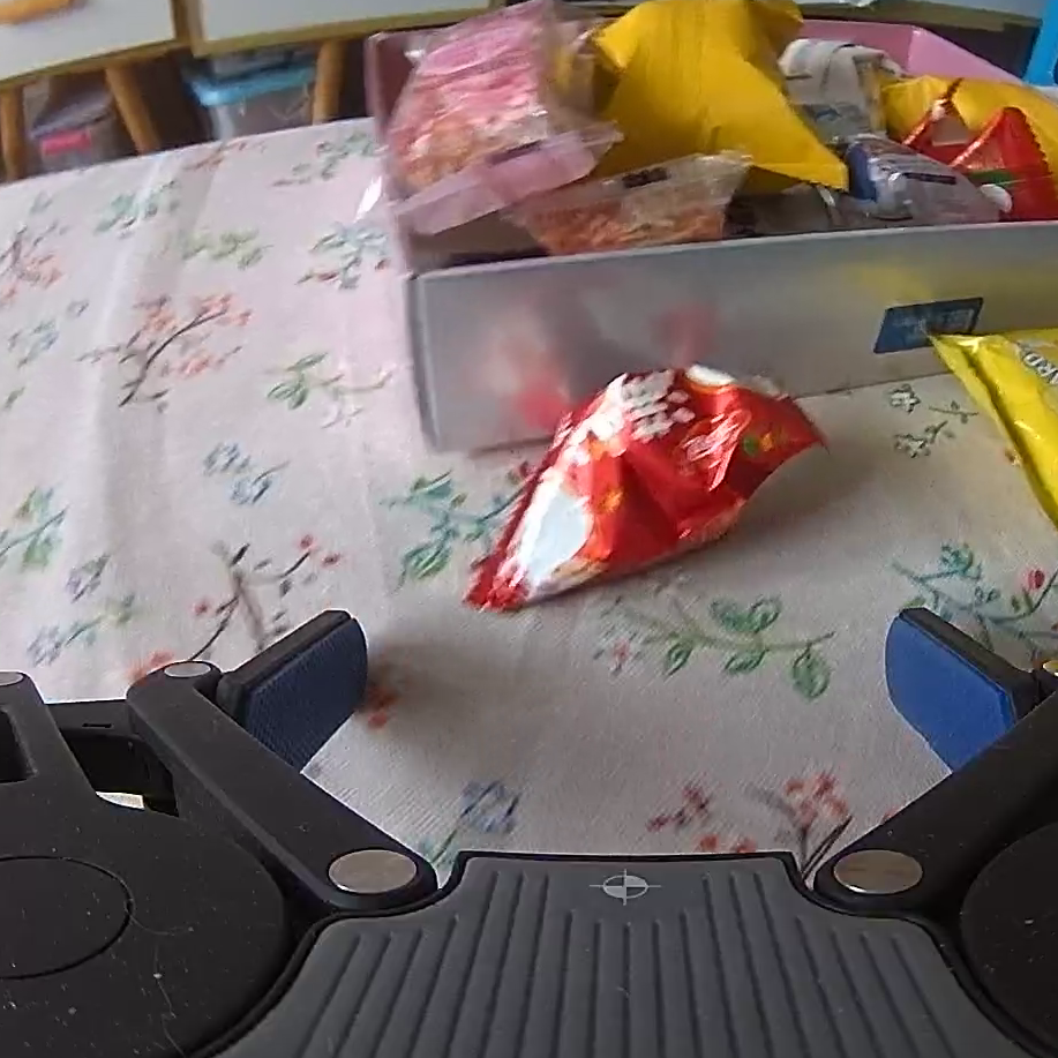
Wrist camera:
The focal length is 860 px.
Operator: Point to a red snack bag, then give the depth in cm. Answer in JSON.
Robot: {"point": [645, 482], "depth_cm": 15.5}
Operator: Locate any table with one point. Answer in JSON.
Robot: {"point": [51, 355]}
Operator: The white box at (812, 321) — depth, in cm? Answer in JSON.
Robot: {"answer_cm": 19.4}
